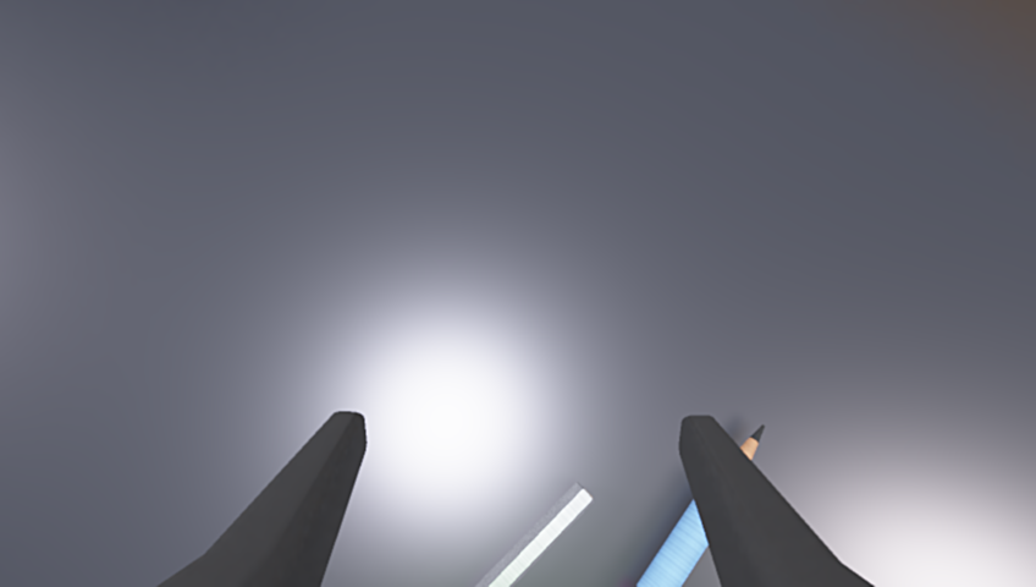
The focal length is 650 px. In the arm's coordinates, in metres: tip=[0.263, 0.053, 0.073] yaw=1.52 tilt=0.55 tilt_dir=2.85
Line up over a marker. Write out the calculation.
Marker: at (685, 542)
Spot straight below the gripper: (481, 410)
Error right in the image ~ 0.074 m
Error up in the image ~ -0.046 m
Image right, in the arm's axes = (cos(yaw), sin(yaw)) = (cos(1.52), sin(1.52)) = (0.051, 0.999)
Image up, in the arm's axes = (-sin(yaw), cos(yaw)) = (-0.999, 0.051)
Move = error right * image right + error up * image up = 0.074 * (0.051, 0.999) + (-0.046) * (-0.999, 0.051) = (0.050, 0.072) m
New position = tip + move = (0.263, 0.053) + (0.050, 0.072) = (0.313, 0.125) m
Distance to move = sqrt(0.050**2 + 0.072**2) = 0.088 m
Lined up already (within 0.02 m)? 0.088 >= 0.02, so no
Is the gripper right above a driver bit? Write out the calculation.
Driver bit: at (539, 538)
Spot straight below the gripper: (481, 410)
Error right in the image ~ 0.020 m
Error up in the image ~ -0.045 m
Image right, in the arm's axes = (cos(yaw), sin(yaw)) = (cos(1.52), sin(1.52)) = (0.051, 0.999)
Image up, in the arm's axes = (-sin(yaw), cos(yaw)) = (-0.999, 0.051)
Move = error right * image right + error up * image up = 0.020 * (0.051, 0.999) + (-0.045) * (-0.999, 0.051) = (0.046, 0.018) m
New position = tip + move = (0.263, 0.053) + (0.046, 0.018) = (0.309, 0.071) m
Distance to move = sqrt(0.046**2 + 0.018**2) = 0.049 m
Lined up (within 0.02 m)? 0.049 >= 0.02, so no
